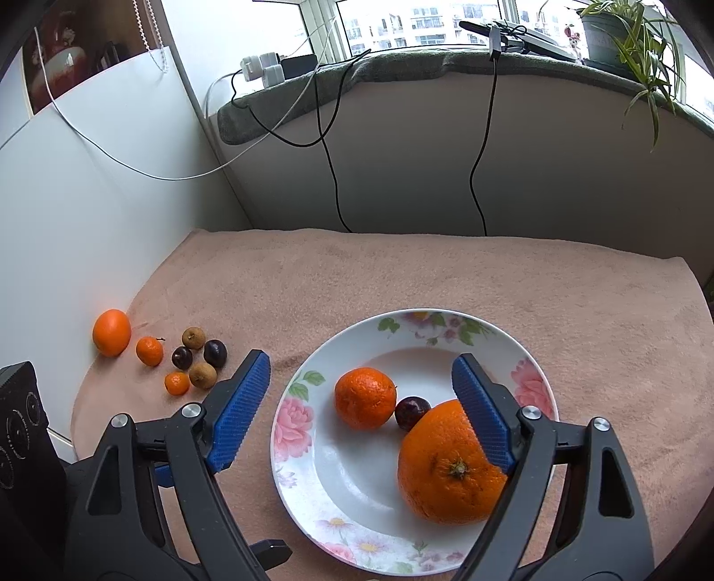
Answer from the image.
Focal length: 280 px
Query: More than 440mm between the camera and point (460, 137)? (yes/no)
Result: No
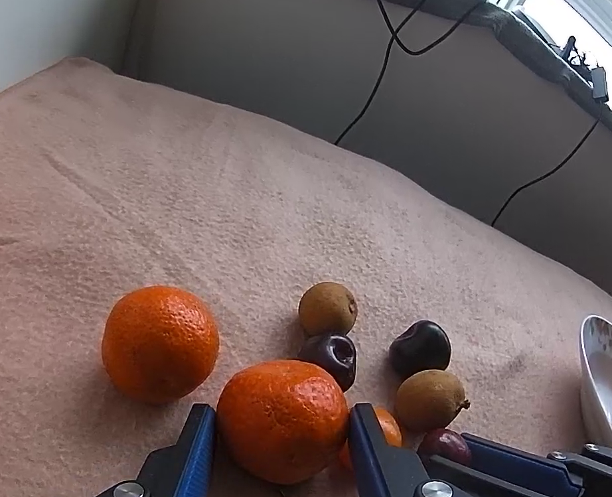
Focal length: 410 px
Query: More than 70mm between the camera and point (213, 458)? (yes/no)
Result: Yes
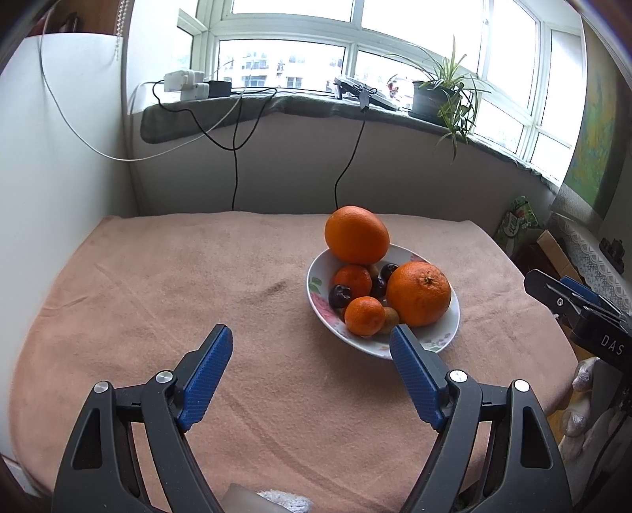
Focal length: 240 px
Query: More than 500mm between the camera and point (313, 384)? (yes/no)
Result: No
